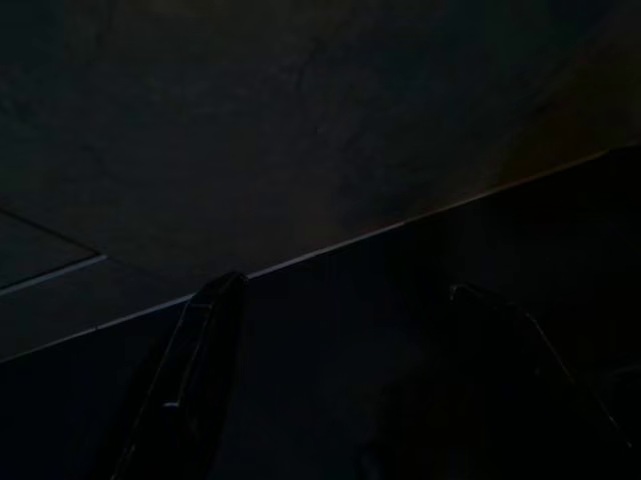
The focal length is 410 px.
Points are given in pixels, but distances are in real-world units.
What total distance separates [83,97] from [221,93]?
0.236ft

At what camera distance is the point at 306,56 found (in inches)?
9.18

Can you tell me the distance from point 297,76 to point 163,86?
0.255 feet

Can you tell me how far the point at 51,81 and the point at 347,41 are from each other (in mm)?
155

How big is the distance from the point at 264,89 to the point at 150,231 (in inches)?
8.13

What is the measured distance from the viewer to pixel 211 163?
30.8 cm

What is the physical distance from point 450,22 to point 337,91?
8.1 centimetres

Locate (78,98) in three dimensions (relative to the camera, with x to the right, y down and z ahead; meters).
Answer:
(-0.127, -0.073, 0.211)

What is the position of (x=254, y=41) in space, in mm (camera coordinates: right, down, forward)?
(-36, -102, 211)

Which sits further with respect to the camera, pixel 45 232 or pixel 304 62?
pixel 45 232

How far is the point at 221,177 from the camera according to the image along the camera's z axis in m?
0.333

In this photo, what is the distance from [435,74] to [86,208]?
281mm

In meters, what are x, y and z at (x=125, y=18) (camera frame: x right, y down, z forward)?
(-0.088, -0.098, 0.180)

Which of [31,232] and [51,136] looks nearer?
[51,136]

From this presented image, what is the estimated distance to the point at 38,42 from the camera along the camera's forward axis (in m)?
0.180

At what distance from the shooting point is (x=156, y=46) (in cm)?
19.7

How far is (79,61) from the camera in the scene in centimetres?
19.3

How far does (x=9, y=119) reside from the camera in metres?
0.211

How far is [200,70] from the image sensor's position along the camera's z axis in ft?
0.714

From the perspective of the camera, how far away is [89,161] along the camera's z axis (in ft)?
0.851
